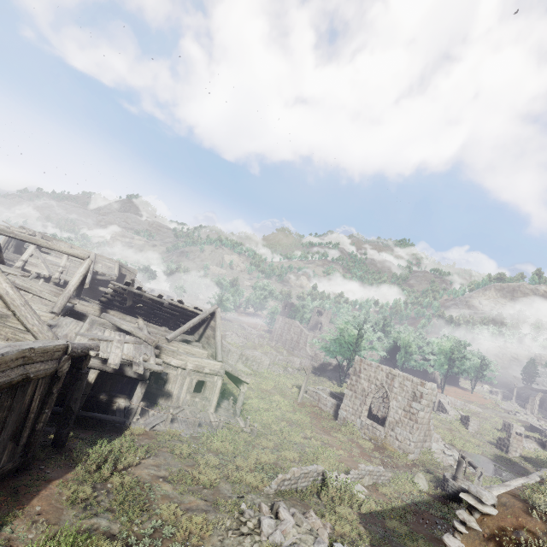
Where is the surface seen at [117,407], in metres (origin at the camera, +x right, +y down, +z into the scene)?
(-8.10, 6.94, 14.20)

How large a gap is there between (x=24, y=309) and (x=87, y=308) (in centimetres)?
1379

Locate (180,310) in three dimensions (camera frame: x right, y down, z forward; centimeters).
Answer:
(-735, 295, 2169)

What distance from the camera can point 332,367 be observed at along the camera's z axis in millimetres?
45969

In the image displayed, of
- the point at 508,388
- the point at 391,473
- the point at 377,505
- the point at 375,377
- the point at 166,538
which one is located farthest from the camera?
the point at 508,388

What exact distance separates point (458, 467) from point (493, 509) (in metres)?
13.2

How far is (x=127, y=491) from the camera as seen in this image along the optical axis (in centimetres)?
774

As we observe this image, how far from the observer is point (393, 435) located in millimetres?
19812

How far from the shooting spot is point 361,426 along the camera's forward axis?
2162 centimetres

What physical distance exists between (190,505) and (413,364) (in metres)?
46.8

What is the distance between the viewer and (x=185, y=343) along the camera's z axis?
19312mm

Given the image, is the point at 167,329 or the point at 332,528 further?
the point at 167,329

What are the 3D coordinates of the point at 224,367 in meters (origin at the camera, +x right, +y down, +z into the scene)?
(-3.18, 6.11, 17.70)

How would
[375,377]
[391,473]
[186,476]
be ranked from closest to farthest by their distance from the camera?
[186,476] < [391,473] < [375,377]

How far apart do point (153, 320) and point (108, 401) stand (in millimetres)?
9119

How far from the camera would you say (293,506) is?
8.94m

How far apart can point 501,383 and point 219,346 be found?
96.7 meters

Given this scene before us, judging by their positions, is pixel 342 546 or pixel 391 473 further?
pixel 391 473

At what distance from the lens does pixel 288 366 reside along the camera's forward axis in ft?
144

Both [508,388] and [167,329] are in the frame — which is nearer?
[167,329]

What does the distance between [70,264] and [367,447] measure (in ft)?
97.1

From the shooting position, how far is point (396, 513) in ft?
32.4

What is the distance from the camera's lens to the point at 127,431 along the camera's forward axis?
39.4ft
